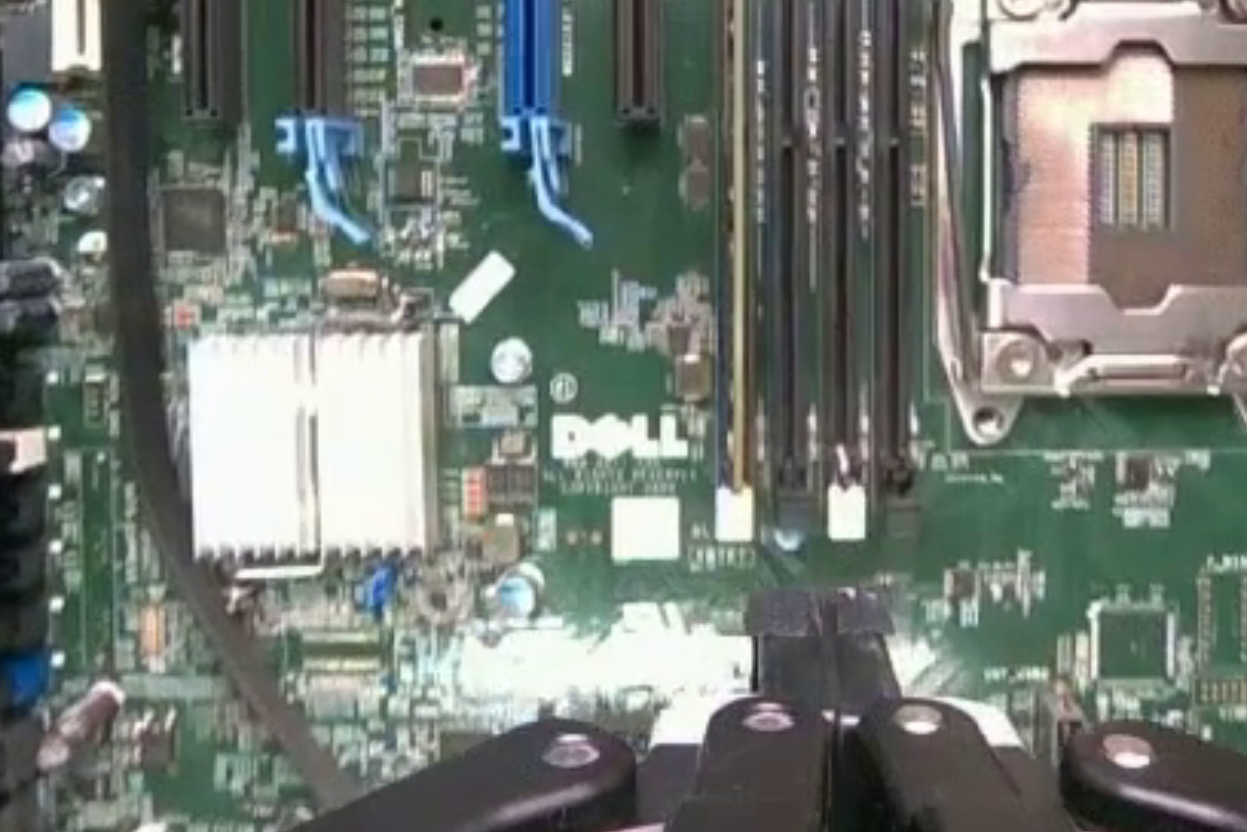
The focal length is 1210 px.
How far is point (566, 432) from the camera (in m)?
0.236
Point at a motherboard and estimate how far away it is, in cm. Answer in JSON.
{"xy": [768, 114], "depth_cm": 23.4}
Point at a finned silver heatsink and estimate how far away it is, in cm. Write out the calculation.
Position in the image: (313, 451)
Edges: (191, 450), (435, 445)
Size in the image = sqrt((435 - 191)^2 + (450 - 445)^2) = 244 px
Physical size ≈ 4.6 cm
Distance = focal length * physical size / size in the image = 1210 * 4.6 / 244 = 22.8 cm
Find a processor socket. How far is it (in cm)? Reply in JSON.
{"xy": [1129, 105], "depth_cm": 23.4}
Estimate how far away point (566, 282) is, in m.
0.236
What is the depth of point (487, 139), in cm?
23.5
